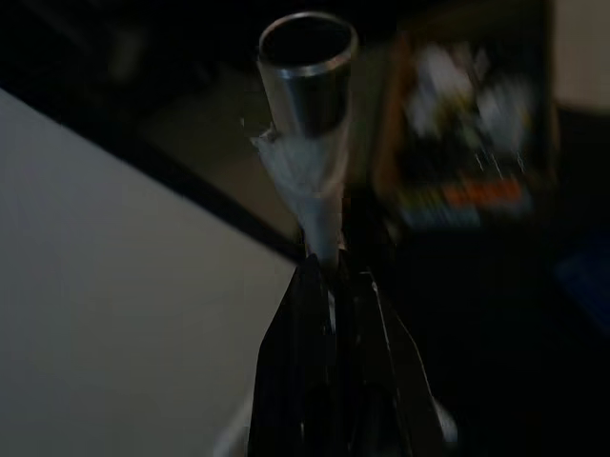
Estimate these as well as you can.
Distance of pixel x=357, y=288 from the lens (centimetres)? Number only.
8.1

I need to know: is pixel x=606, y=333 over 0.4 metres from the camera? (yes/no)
Yes.

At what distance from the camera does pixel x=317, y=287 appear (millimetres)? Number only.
81

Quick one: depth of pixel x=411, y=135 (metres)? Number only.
0.719

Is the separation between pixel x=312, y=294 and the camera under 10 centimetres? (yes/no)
Yes.

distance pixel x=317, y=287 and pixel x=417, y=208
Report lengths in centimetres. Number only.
61.7

